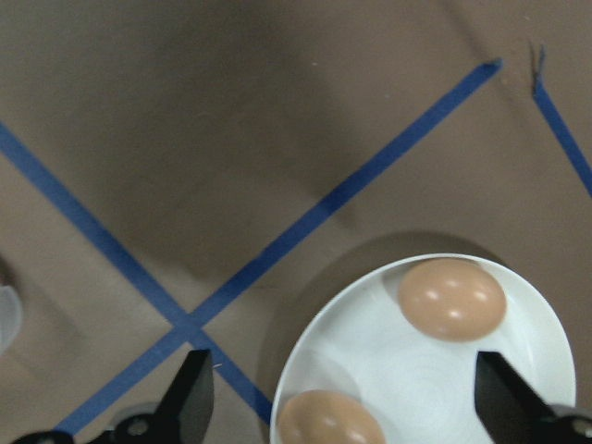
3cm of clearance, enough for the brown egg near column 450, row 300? No
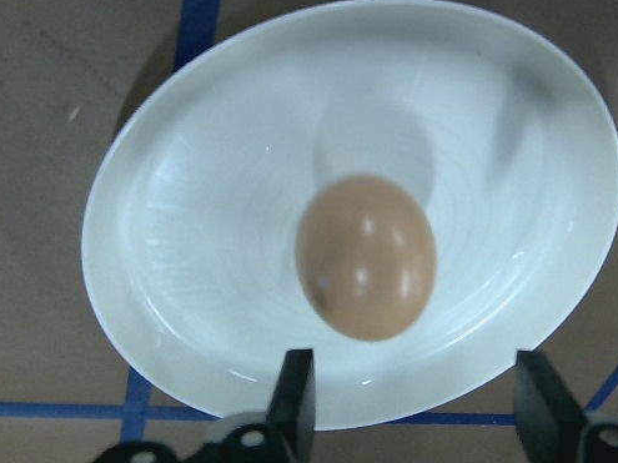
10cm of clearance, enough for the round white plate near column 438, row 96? No
